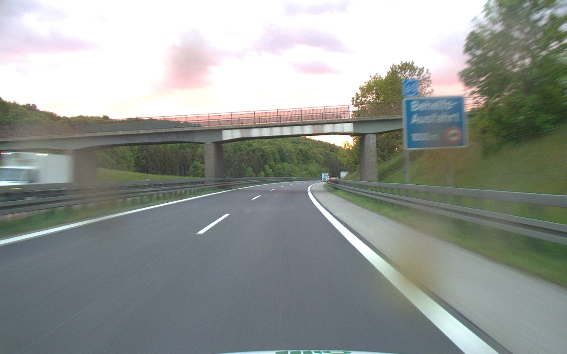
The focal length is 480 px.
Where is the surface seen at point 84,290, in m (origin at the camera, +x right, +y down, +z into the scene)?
(-2.68, 1.46, 6.28)

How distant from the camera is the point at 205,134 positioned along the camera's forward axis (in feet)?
153

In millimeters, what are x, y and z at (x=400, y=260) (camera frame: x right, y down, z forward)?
(2067, 1525, 8786)

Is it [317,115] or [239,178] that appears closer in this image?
[317,115]

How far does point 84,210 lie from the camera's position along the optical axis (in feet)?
58.3

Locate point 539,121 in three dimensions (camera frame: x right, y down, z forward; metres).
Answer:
(11.95, -2.38, 22.68)

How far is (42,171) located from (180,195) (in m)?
8.53

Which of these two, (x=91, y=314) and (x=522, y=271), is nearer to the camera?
(x=91, y=314)

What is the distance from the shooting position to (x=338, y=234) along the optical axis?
12802 millimetres

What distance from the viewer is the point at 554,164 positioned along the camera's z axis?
56.9 ft

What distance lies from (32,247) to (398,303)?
7.87 meters

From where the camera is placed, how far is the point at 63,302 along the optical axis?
571cm

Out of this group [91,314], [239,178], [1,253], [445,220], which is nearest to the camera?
[91,314]

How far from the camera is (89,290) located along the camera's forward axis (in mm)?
6340

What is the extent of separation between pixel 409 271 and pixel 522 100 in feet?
62.3

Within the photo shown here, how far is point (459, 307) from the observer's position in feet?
18.7

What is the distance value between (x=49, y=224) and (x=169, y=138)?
33905mm

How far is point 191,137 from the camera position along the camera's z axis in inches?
1843

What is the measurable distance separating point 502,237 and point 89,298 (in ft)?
29.2

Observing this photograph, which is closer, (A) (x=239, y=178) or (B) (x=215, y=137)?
(B) (x=215, y=137)

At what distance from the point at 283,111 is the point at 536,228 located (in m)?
37.9

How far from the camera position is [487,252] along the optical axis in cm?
937

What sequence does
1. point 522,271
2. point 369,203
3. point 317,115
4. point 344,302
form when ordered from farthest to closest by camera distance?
point 317,115 > point 369,203 > point 522,271 > point 344,302
